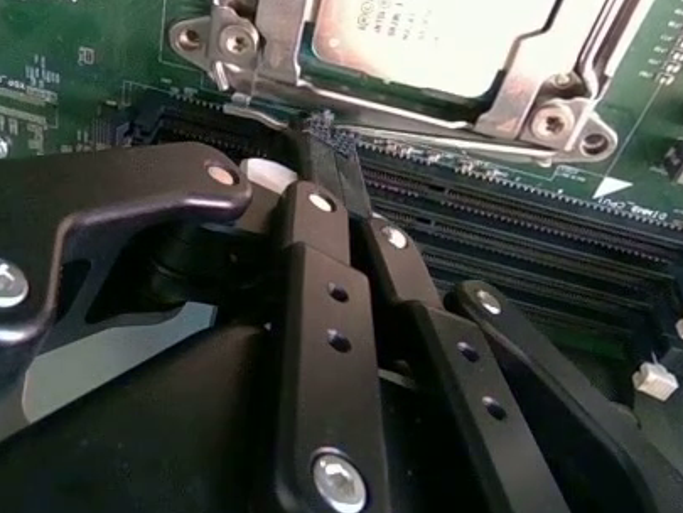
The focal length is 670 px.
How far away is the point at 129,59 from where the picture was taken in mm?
152

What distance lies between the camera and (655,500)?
9.4cm

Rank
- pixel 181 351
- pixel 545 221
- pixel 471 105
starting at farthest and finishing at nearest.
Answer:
pixel 545 221 > pixel 471 105 > pixel 181 351

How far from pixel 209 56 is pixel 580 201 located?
0.307ft

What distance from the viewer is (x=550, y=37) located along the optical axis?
0.433 feet

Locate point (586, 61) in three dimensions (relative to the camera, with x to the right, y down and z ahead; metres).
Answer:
(0.049, -0.039, 0.137)

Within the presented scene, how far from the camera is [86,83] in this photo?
0.16 meters

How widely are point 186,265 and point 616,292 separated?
117mm

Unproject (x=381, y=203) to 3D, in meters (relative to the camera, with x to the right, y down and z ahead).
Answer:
(0.010, -0.013, 0.168)

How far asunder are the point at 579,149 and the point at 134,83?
0.10 metres

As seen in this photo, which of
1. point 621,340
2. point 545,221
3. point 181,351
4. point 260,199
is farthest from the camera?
point 621,340

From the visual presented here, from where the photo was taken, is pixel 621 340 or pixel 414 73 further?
pixel 621 340

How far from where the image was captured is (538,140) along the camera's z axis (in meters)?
0.15

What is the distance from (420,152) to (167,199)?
0.08m

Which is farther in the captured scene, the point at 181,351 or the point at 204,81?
the point at 204,81

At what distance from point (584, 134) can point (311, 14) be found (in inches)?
2.58

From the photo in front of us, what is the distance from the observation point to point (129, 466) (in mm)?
64

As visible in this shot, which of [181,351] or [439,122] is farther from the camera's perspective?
[439,122]

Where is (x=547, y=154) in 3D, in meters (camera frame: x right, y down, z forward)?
(0.046, -0.023, 0.154)

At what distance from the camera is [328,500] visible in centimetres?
6.4

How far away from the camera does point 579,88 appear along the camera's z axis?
14.2 cm

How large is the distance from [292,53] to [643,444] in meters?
0.10

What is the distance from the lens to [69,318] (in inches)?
3.79
